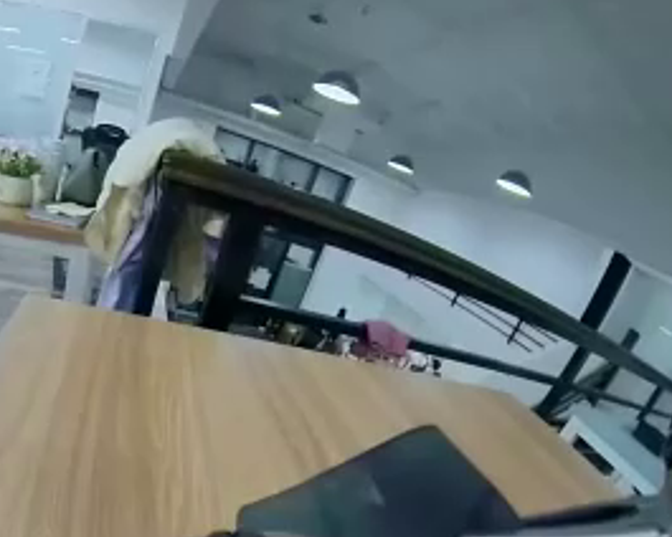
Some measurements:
Q1. What's the depth to pixel (82, 492)?
[A] 0.42 m
[B] 0.21 m
[C] 0.11 m
A1. [B]

Q2. what is distance of pixel (379, 196) to the camera
[A] 38.03 m
[B] 22.64 m
[C] 13.47 m
[D] 8.02 m
A2. [D]

Q3. Kindly provide the distance between the wooden desk @ (122, 426) and pixel (290, 41).
[A] 10.51 m
[B] 3.43 m
[C] 6.00 m
[D] 1.96 m
A3. [C]

Q4. Which one is closer up, pixel (290, 41) or the wooden desk @ (122, 426)?
[A] the wooden desk @ (122, 426)
[B] pixel (290, 41)
A4. [A]

Q5. Let me know the depth of pixel (488, 112).
[A] 5.53 m
[B] 2.06 m
[C] 3.38 m
A5. [A]

Q6. Compute the norm of the vector from pixel (74, 262) to pixel (379, 196).
[A] 2.33 m
[B] 5.08 m
[C] 3.44 m
[D] 7.52 m
A6. [D]

